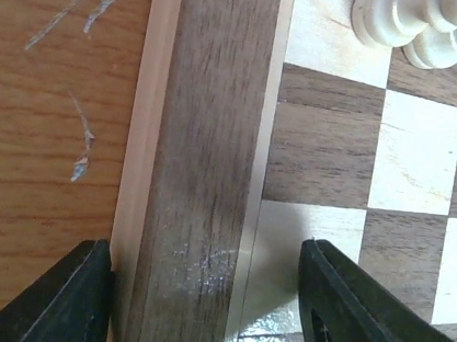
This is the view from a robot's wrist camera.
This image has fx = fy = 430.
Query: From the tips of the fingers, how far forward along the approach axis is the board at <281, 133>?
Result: The board at <281, 133>: 0.6 in.
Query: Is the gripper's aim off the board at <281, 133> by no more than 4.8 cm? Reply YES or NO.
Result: YES.
